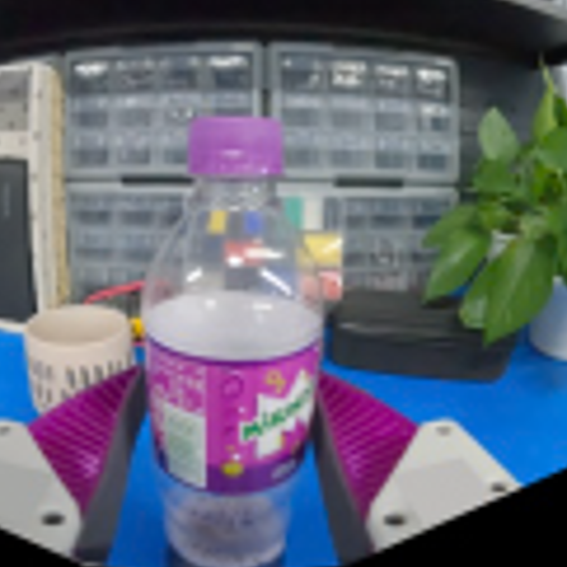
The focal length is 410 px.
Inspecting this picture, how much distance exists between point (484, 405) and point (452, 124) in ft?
1.233

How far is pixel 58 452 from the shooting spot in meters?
0.092

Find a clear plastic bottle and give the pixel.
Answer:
(236, 344)

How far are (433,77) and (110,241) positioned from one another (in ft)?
1.671

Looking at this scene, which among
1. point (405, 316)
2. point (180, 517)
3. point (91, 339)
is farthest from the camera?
point (405, 316)

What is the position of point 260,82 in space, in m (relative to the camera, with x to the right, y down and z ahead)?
(-0.024, -0.255, 0.478)

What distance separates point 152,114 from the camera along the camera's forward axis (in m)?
0.478

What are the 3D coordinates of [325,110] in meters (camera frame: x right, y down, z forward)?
(0.060, -0.221, 0.498)

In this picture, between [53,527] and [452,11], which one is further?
[452,11]

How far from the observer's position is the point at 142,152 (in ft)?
1.614

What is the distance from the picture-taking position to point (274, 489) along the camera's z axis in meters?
0.135

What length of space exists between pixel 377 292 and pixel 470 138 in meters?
0.418

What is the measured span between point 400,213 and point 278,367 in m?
0.478

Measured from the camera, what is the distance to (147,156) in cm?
49.5

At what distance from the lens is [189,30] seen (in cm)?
57.5

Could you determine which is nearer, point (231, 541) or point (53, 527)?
point (53, 527)

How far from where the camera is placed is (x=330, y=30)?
584 millimetres

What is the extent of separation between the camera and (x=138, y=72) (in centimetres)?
45.8
